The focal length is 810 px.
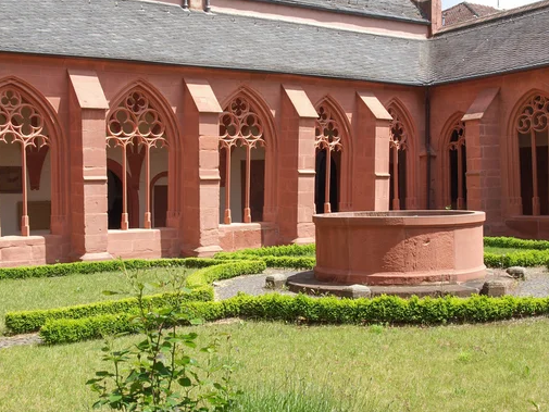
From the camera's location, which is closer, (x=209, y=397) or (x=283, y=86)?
(x=209, y=397)

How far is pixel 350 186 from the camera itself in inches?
857

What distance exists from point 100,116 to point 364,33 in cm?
1046

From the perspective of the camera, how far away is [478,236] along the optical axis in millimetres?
12361

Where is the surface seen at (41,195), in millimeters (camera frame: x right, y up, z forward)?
(-6425, 301, 22406)

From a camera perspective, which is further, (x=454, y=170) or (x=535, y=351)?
(x=454, y=170)

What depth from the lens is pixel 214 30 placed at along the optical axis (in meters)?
20.8

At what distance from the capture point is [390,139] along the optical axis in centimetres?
2297

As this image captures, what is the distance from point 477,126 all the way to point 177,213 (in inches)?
315

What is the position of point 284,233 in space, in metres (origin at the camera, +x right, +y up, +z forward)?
(0.25, -0.68, 20.32)

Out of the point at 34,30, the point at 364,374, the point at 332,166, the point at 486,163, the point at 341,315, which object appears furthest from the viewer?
the point at 332,166

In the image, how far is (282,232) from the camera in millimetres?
20384

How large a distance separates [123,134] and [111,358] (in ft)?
46.2

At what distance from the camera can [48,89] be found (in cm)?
1702

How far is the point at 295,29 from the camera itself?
2284cm

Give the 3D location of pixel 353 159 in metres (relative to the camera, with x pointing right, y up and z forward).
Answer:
(2.14, 1.26, 21.67)

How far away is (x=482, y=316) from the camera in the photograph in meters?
9.79

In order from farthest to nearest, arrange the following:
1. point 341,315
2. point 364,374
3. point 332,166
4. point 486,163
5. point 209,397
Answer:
point 332,166 > point 486,163 > point 341,315 > point 364,374 > point 209,397

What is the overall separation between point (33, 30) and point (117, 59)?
1874 mm

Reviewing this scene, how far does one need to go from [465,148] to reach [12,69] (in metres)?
12.0

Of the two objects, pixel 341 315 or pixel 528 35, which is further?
pixel 528 35

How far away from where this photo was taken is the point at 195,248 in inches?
728

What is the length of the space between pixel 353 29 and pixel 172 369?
21543 mm
